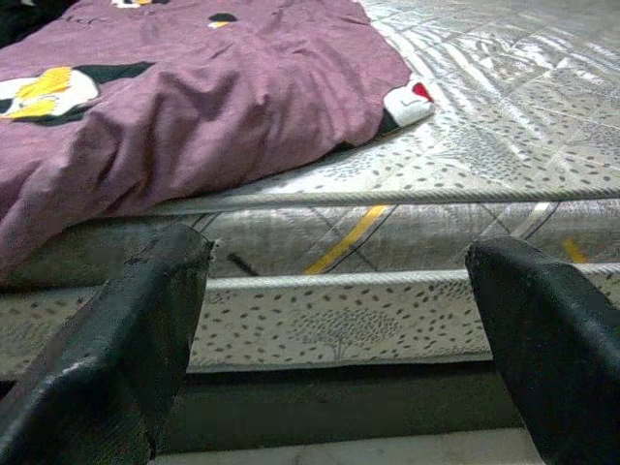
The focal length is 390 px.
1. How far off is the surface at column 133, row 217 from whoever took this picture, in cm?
32.5 cm
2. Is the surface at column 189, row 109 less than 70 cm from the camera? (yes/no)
Yes
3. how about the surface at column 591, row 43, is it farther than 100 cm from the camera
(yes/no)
No
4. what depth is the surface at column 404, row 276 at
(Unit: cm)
35.8 cm
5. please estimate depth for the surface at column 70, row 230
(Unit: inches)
12.3 in
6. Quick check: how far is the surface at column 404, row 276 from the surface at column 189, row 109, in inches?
9.0 in
